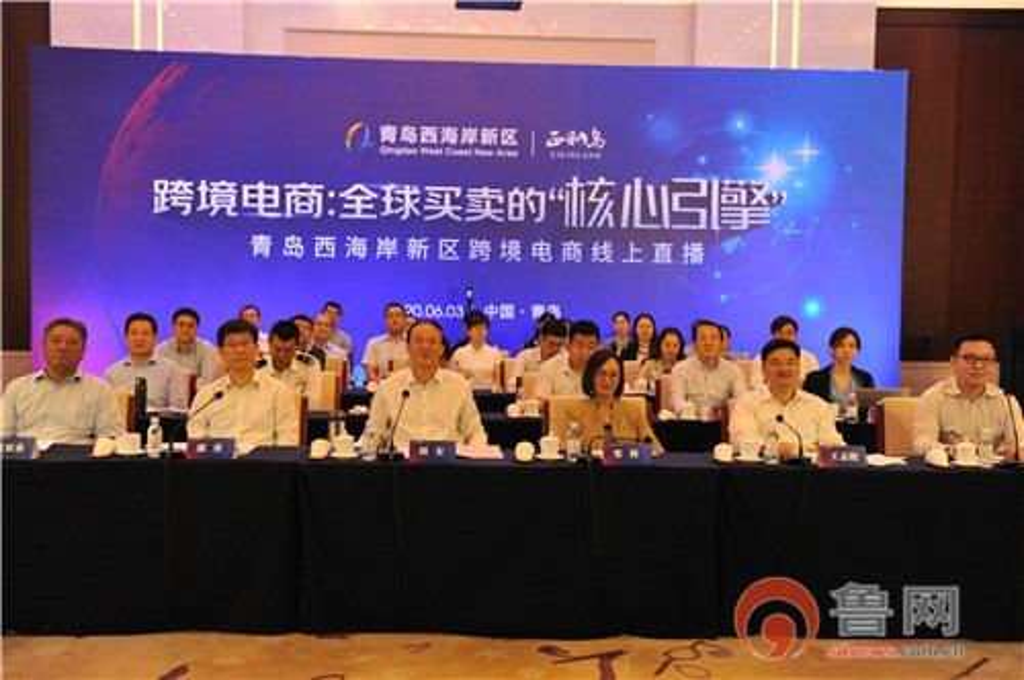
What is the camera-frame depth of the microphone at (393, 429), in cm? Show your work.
Edges: (403, 389), (394, 460)
Physical span across the view ≈ 31.7 cm
Span in the image = √((403 − 394)² + (460 − 389)²) = 72 px
Focal length ≈ 1280 px
Depth = focal length × physical span ÷ span in the image = 1280 × 31.7 ÷ 72 = 563.6 cm
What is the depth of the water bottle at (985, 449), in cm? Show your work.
Edges: (985, 427), (985, 466)
Physical span across the view ≈ 17.3 cm
Span in the image = 466 − 427 = 39 px
Depth = focal length × physical span ÷ span in the image = 1280 × 17.3 ÷ 39 = 567.8 cm
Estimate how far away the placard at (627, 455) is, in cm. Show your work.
Edges: (602, 454), (651, 454)
Physical span across the view ≈ 21.5 cm
Span in the image = 651 − 602 = 49 px
Depth = focal length × physical span ÷ span in the image = 1280 × 21.5 ÷ 49 = 561.6 cm
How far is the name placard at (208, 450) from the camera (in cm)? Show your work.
Edges: (186, 448), (236, 448)
Physical span across the view ≈ 21.6 cm
Span in the image = 236 − 186 = 50 px
Depth = focal length × physical span ÷ span in the image = 1280 × 21.6 ÷ 50 = 553.0 cm
